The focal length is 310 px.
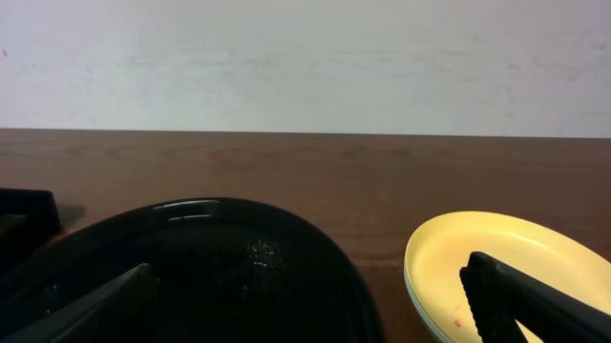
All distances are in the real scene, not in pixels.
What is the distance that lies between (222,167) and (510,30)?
20.53 inches

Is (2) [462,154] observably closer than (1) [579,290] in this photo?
No

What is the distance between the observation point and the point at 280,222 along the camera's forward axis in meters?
0.359

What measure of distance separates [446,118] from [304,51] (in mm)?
293

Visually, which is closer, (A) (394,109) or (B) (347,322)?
(B) (347,322)

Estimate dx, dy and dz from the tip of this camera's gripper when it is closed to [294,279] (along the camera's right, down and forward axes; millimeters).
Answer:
(-8, 72, 206)

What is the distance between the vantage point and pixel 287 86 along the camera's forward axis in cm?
57.2

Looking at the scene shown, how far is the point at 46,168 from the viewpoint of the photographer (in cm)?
51.8

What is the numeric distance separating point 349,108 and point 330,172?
161 mm

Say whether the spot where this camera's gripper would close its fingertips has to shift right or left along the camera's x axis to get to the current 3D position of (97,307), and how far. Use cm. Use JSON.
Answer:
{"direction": "left", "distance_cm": 4.6}

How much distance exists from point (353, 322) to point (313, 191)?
213 millimetres

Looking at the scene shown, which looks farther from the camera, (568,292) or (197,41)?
(197,41)

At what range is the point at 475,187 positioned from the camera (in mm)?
445

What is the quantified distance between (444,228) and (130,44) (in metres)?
0.604

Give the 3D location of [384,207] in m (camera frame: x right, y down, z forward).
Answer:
(0.107, 0.049, 0.408)

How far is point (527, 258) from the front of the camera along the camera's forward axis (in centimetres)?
31.4

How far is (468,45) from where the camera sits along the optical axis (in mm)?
518

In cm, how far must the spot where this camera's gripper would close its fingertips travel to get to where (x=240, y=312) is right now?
20.6

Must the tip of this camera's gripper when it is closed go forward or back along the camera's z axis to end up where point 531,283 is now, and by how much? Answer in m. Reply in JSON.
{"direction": "back", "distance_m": 0.023}

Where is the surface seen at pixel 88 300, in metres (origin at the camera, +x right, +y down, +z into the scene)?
(-0.049, 0.030, 0.070)

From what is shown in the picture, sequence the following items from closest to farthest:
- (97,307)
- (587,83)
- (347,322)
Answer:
(97,307) < (347,322) < (587,83)

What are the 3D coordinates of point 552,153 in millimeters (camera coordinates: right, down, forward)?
(430, -28, 528)

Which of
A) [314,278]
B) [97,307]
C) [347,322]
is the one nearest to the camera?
[97,307]

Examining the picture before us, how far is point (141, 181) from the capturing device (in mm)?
475

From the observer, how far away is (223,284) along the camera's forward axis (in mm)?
299

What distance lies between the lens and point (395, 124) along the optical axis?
594 millimetres

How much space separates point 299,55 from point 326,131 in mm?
153
